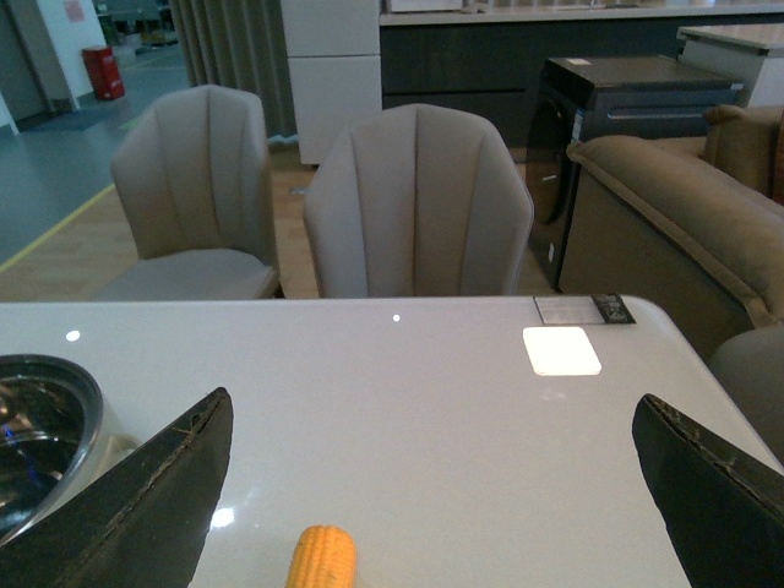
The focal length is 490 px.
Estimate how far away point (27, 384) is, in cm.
43.6
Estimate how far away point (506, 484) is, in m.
0.499
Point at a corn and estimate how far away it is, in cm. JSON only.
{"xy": [321, 557], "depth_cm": 36.9}
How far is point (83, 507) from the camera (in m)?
0.067
